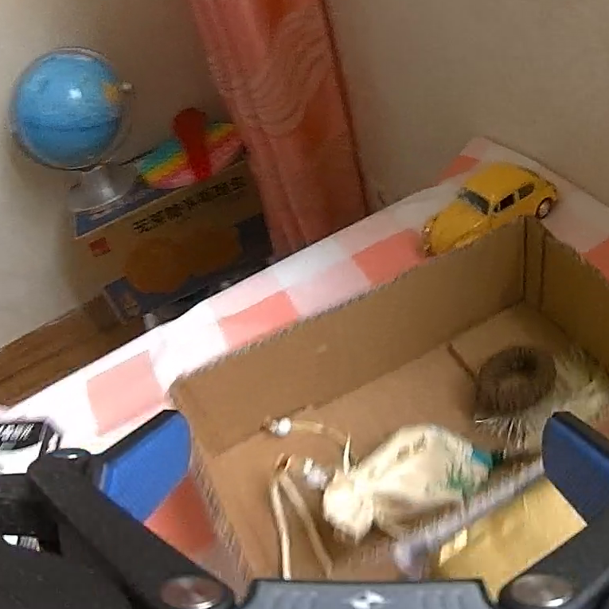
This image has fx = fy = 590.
> For the cardboard box near <393, 359>, the stationary target, which direction must the brown scrunchie be moved horizontally in the image?
left
> is the brown scrunchie more than 10 centimetres across
Reply YES or NO.
NO
